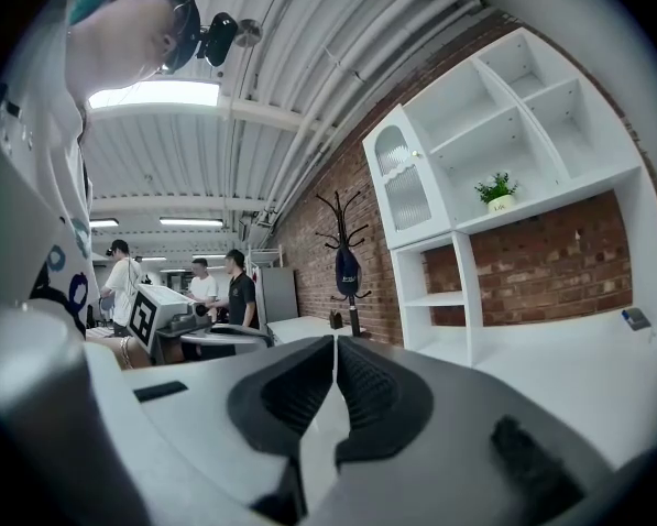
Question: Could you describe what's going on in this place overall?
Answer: This is a bright indoor workspace with a brick wall and a white corrugated ceiling with exposed pipes. A white desk with shelving stands on the right, while several people are gathered on the left side. The black jaws of a gripper fill the bottom of the view.

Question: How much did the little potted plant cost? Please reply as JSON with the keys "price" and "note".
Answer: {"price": null, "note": "The photo doesn't show what the plant cost, so I can't tell."}

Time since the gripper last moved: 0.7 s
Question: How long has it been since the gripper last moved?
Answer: 0.7 seconds

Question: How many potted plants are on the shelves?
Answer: There is one potted plant on the shelves.

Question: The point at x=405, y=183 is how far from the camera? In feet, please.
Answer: 2.0 ft

